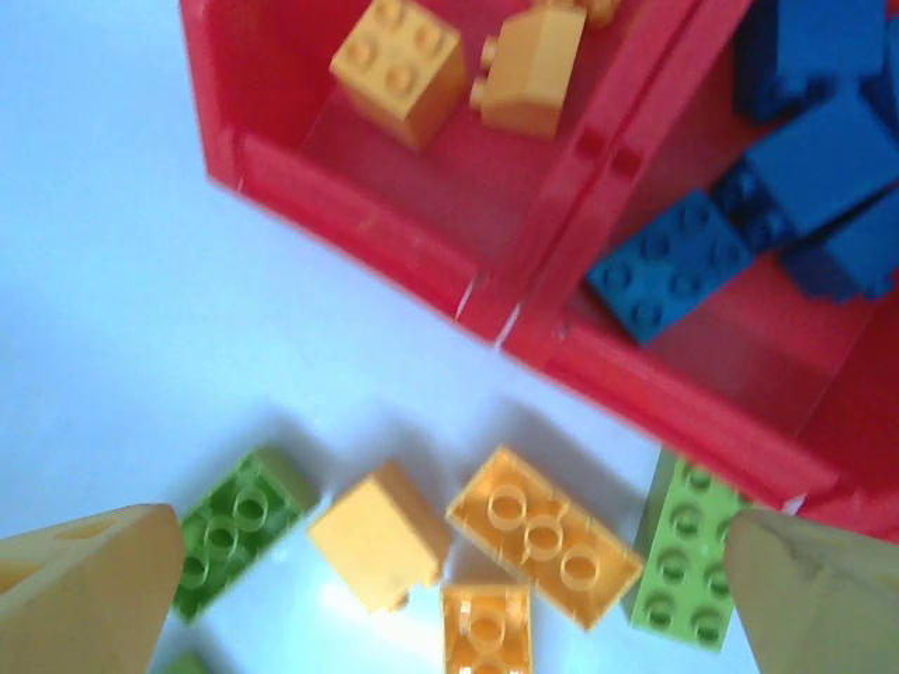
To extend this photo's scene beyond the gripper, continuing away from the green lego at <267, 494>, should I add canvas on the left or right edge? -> right
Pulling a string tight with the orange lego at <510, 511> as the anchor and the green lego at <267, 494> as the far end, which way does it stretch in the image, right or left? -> left
